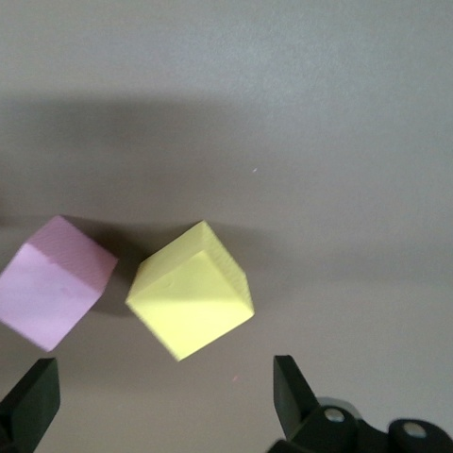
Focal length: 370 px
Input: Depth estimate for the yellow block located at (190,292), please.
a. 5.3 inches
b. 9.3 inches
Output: b. 9.3 inches
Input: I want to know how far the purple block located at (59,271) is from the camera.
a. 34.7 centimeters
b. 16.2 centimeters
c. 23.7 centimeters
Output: c. 23.7 centimeters
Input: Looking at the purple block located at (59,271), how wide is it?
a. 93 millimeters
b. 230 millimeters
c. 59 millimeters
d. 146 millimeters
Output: c. 59 millimeters
